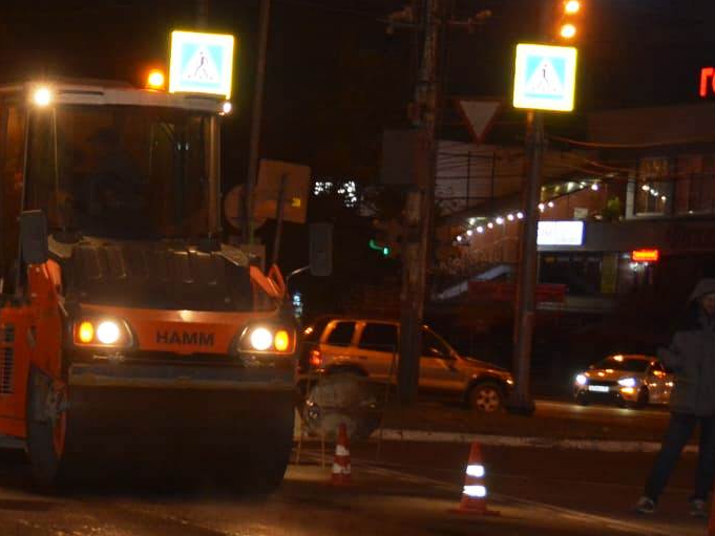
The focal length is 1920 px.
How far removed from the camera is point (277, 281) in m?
15.5

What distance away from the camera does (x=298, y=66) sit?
61038 mm

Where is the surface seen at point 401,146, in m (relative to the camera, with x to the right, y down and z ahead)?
(0.62, -1.72, 27.39)

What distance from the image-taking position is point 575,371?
6044cm

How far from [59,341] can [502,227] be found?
55421mm

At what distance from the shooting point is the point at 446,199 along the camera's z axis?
64834mm

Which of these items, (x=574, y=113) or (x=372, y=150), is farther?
(x=574, y=113)

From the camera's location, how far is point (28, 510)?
1385 cm

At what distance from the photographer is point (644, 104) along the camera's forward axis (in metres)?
69.9

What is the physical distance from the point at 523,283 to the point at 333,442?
34.9 feet

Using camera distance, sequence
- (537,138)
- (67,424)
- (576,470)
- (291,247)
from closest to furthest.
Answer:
(67,424) < (576,470) < (537,138) < (291,247)

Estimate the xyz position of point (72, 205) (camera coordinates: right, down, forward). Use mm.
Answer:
(-2344, -522, 15719)

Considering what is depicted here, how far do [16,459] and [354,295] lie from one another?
123ft

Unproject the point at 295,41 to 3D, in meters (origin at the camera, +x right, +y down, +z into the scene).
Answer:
(-2.04, -7.48, 63.45)

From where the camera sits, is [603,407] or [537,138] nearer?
[537,138]

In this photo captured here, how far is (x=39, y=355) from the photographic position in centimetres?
1498

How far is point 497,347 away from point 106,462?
46.9 meters

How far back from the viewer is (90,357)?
14473mm

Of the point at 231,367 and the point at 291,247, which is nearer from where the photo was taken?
the point at 231,367

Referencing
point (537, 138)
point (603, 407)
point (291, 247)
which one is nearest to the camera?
point (537, 138)

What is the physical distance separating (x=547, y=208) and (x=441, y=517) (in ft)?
180

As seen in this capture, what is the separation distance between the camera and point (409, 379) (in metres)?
29.0

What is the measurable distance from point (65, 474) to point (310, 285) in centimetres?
4456
